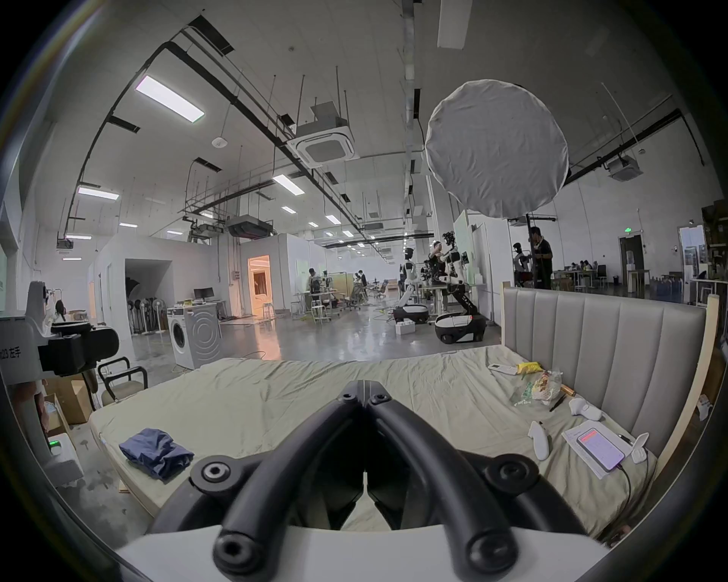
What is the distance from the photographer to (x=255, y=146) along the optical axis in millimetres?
4739

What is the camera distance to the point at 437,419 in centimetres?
58.7

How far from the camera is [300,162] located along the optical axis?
4391 millimetres

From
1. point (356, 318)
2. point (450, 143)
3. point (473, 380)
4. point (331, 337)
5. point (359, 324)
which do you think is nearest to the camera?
point (473, 380)

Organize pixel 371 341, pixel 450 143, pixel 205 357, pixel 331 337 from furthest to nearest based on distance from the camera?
1. pixel 331 337
2. pixel 371 341
3. pixel 205 357
4. pixel 450 143

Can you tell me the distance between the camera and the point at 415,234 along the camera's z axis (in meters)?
7.44

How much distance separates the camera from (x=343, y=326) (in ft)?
16.09

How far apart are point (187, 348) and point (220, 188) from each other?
690.7 cm

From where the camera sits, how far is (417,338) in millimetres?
3260

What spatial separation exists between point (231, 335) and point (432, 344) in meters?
4.42

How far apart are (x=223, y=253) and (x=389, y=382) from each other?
8.33m

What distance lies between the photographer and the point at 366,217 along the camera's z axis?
8.27 m

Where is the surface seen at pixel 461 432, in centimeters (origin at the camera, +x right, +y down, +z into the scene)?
(28.0, 41.0, 49.3)

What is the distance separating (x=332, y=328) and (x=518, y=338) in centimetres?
414.5

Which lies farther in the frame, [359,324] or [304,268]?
[304,268]

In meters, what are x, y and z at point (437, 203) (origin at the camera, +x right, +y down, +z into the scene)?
(2.149, -2.575, 5.765)

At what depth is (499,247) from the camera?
8.861ft

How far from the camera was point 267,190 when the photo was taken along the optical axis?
23.679 ft

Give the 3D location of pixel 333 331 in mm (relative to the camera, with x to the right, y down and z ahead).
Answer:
(-658, 848, 4458)

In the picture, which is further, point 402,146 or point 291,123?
point 402,146

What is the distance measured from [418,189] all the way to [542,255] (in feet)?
17.26

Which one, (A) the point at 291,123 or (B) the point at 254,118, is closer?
(B) the point at 254,118

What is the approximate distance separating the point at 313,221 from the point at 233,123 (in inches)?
189.42
